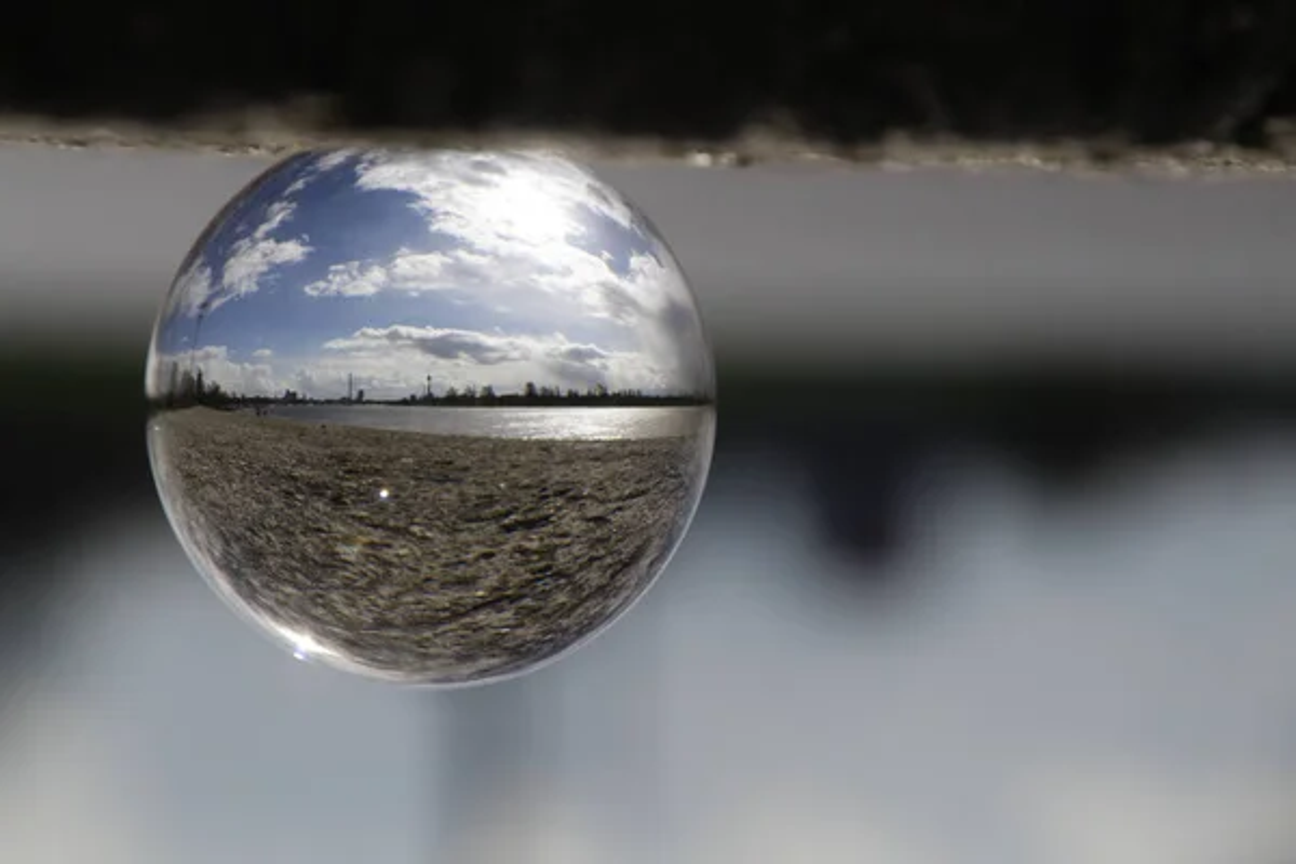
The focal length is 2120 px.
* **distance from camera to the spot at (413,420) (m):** 0.289
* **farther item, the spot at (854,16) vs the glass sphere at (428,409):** glass sphere at (428,409)
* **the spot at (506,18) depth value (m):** 0.237
